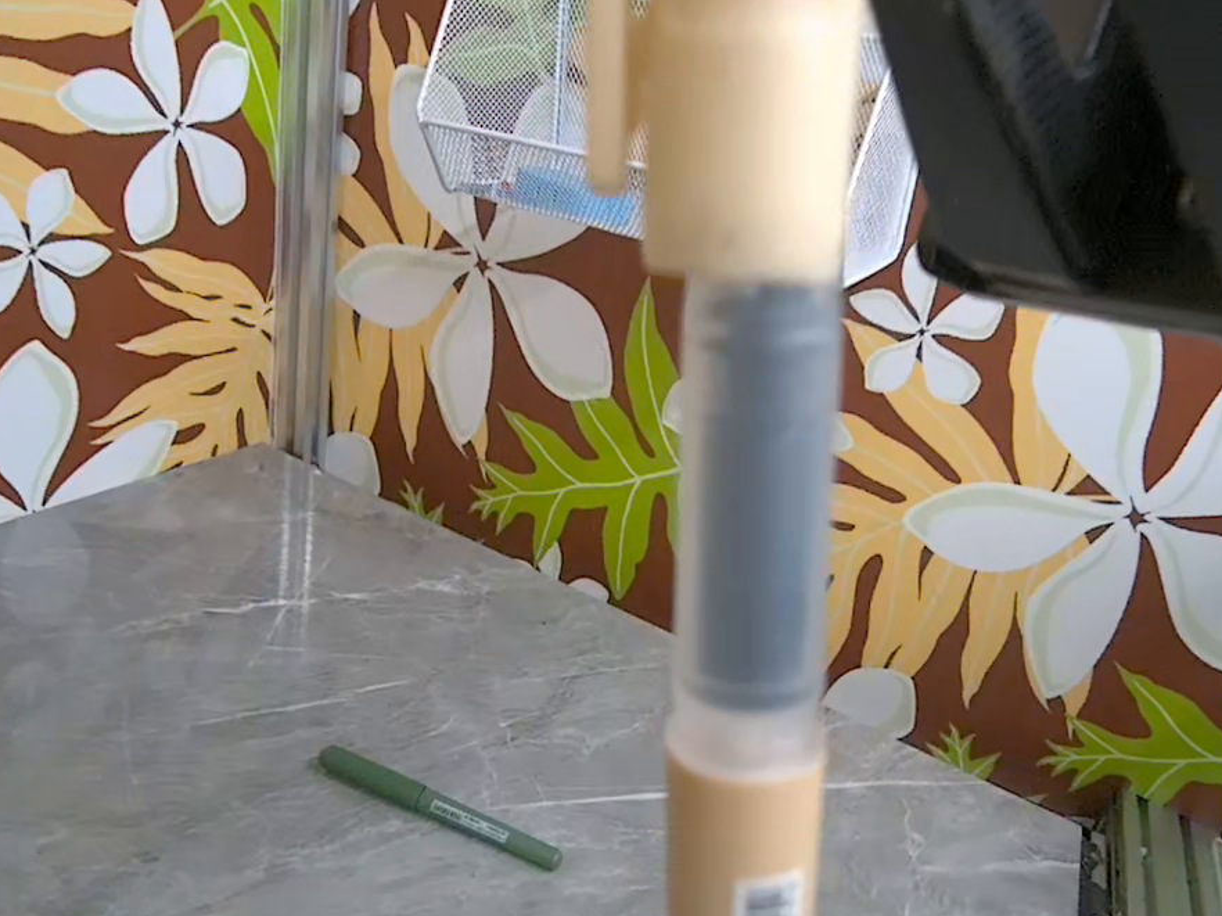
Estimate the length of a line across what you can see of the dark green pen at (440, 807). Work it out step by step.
Actual size ≈ 14.0 cm
Edges: (319, 754), (561, 860)
Size in pixels = √((561 - 319)² + (860 - 754)²) = 264 px
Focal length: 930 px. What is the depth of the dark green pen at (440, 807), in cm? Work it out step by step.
Distance = focal length · actual size / size in pixels = 930 · 14.0 / 264 = 49.3 cm
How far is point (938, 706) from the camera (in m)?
0.705
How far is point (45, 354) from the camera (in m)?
0.600
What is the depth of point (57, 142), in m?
0.560
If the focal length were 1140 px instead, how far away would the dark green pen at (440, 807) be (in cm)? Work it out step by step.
Distance = focal length · actual size / size in pixels = 1140 · 14.0 / 264 = 60.5 cm
